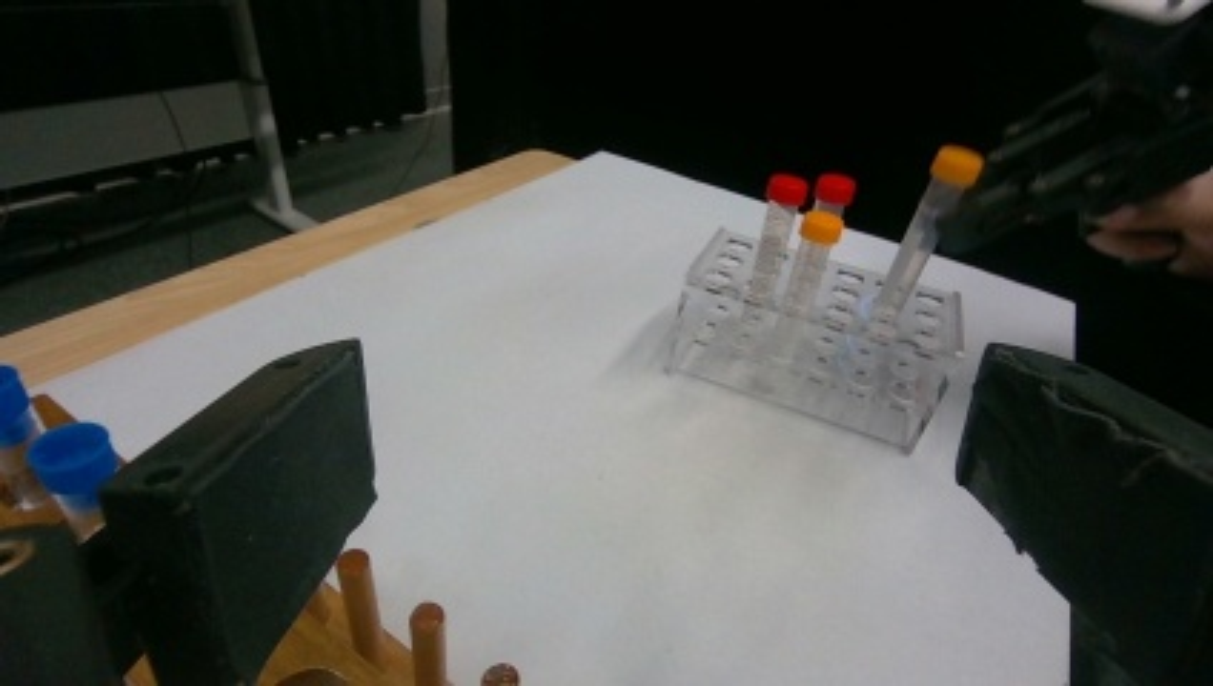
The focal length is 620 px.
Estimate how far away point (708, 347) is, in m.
0.387
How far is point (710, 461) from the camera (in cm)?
34.3
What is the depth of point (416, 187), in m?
2.098
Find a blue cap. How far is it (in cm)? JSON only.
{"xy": [72, 458], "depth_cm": 15.6}
